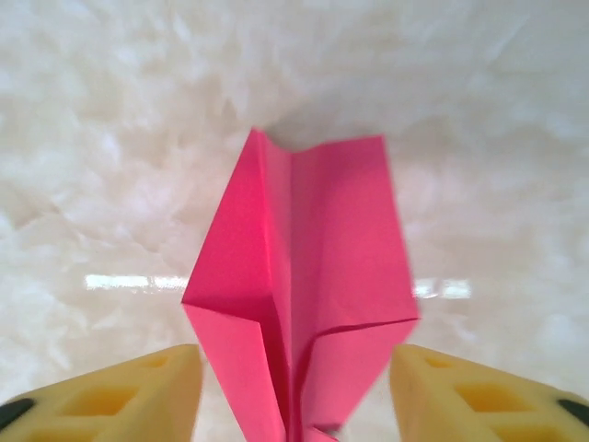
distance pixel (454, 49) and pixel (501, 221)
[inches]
Somewhere around 3.9in.

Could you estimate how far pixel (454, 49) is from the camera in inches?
Looks like 7.9in.

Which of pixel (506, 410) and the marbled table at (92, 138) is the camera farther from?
The more distant is the marbled table at (92, 138).

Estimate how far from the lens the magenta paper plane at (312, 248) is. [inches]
It's 7.8in away.

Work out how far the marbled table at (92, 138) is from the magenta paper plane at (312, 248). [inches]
It comes to 5.8in.

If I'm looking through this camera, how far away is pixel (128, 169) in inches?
It's about 8.3in away.

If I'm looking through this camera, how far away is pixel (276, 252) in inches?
7.7in from the camera.

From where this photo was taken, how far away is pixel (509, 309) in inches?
Around 7.5in.

